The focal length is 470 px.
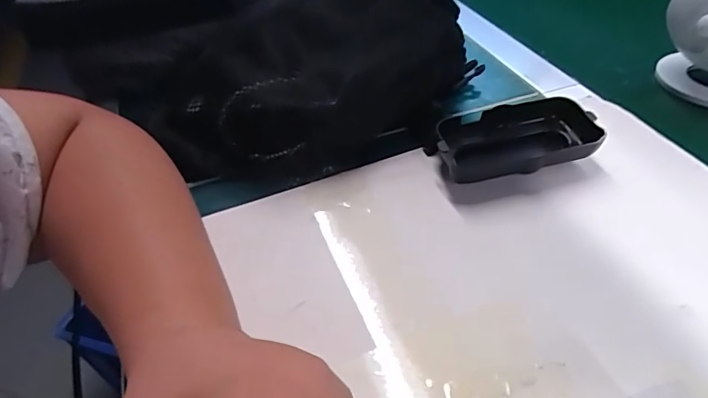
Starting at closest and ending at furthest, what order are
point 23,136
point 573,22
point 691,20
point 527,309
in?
point 23,136 → point 527,309 → point 691,20 → point 573,22

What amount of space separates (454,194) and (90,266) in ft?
0.71

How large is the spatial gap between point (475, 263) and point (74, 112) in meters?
0.25

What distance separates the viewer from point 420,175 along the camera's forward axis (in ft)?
1.09

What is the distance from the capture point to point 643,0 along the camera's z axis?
0.98m

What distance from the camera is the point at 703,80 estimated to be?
1.350ft

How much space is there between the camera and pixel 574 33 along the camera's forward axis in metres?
1.16

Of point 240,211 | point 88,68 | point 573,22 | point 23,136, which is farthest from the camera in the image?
point 573,22

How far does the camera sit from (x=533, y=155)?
332 mm

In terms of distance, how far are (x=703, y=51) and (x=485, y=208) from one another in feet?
0.73

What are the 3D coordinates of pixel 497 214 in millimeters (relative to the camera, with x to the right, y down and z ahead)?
(94, 10, 308)

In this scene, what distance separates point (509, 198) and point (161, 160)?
224mm

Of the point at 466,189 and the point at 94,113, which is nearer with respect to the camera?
the point at 94,113

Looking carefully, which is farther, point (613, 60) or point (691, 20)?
point (613, 60)

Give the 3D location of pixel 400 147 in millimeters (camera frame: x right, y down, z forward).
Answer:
(35, -39, 355)

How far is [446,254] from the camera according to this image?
30.0cm

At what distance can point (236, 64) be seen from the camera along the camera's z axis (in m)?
0.34

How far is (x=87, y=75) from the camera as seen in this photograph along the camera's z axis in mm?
391

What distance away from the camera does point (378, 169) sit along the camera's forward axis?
34.3cm

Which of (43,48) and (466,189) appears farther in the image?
(43,48)

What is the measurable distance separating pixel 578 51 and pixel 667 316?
1113 millimetres

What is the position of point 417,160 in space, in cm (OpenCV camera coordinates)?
(4.7, -2.9, 34.9)

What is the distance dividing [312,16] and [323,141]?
0.11 m
